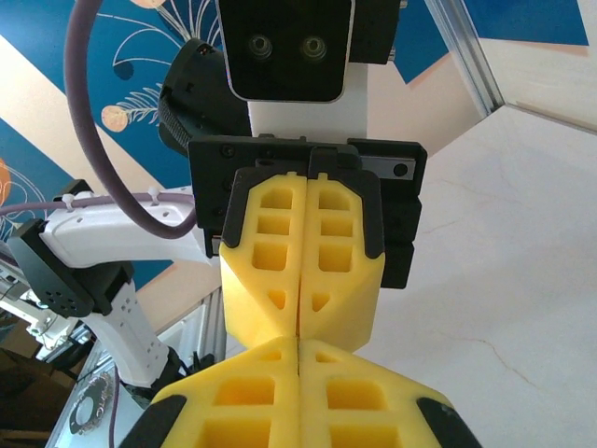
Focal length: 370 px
### Next, the distance between point column 44, row 246 and point column 427, row 117. Answer in centimetres.
71.5 centimeters

### If I drew a straight line from point column 519, row 357 to point column 566, row 398, how long would it be? Answer in centimetres.
5.4 centimeters

### Give the depth of point column 566, row 398 relative to the camera. Answer in centimetres.
33.3 centimeters

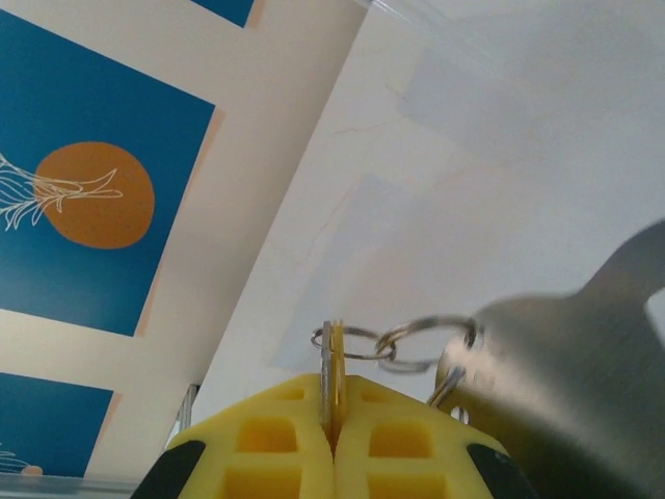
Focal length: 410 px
### Next, the distance between point column 395, row 111 and point column 18, row 481. Answer in centimetres.
93.6 centimeters

### If I drew a straight line from point column 136, row 379 to point column 531, row 335, how long would it be? Answer in centimetres.
74.4 centimeters

### Give the depth of point column 109, row 80 relative to the camera. Answer in centimetres.
53.5 centimeters

